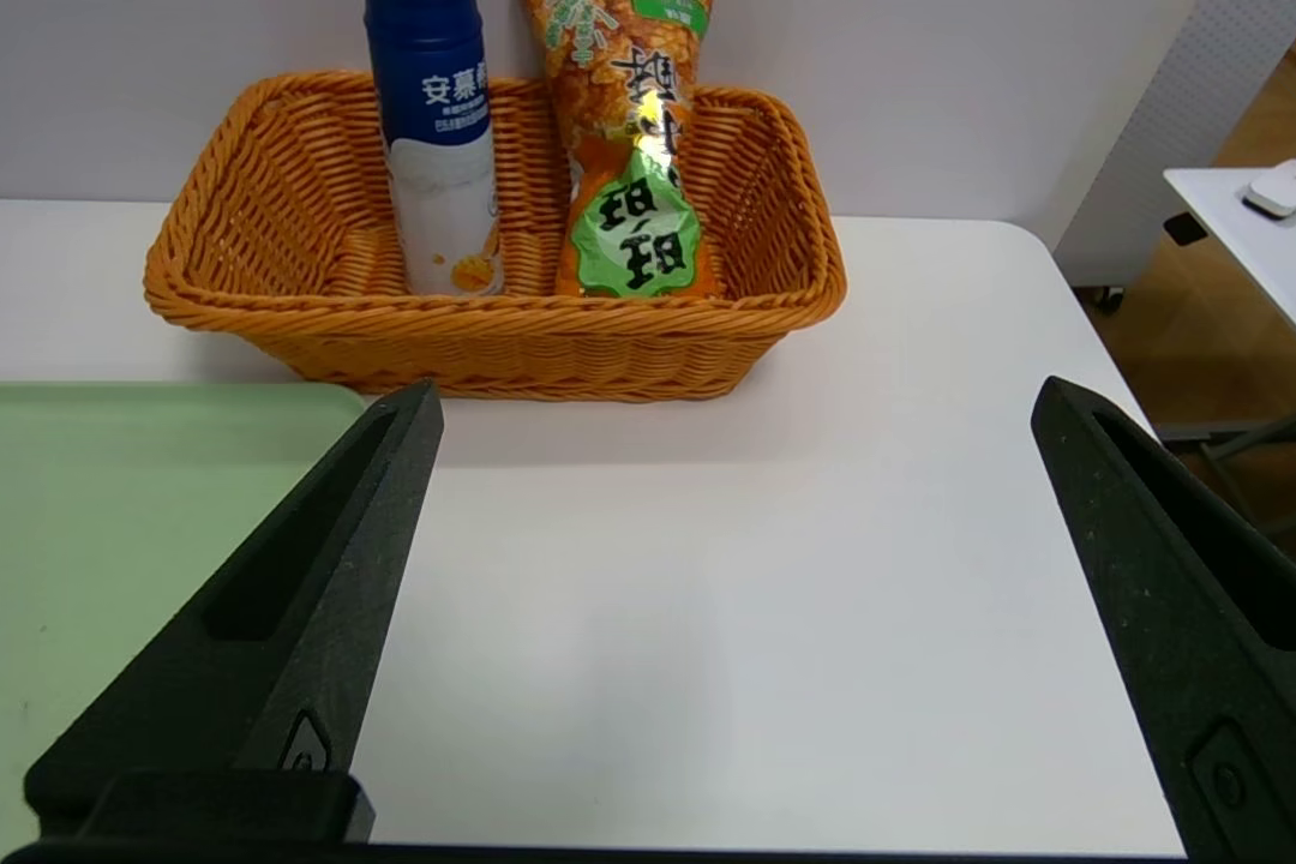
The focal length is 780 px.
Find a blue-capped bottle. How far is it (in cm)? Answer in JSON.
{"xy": [424, 67], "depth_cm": 30.8}
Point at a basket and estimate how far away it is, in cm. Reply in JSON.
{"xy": [274, 268], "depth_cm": 39.1}
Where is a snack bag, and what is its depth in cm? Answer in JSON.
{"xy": [621, 43], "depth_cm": 36.3}
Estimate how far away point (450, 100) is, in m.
0.32
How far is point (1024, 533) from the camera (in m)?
0.37
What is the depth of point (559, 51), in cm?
37.4
